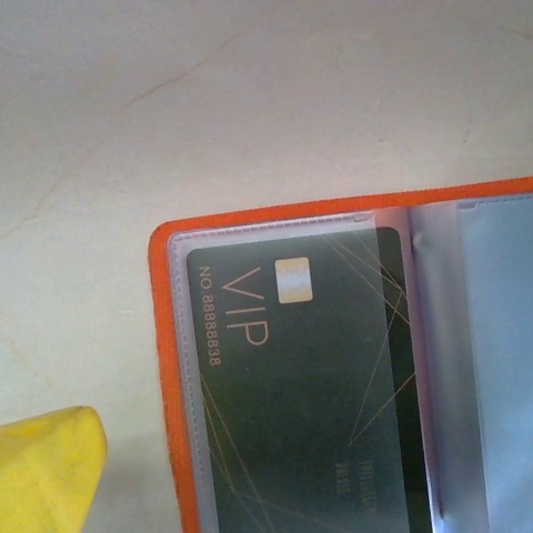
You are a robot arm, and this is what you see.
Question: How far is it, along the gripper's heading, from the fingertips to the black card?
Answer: Roughly 1 inch

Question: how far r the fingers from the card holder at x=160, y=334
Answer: Roughly 2 inches

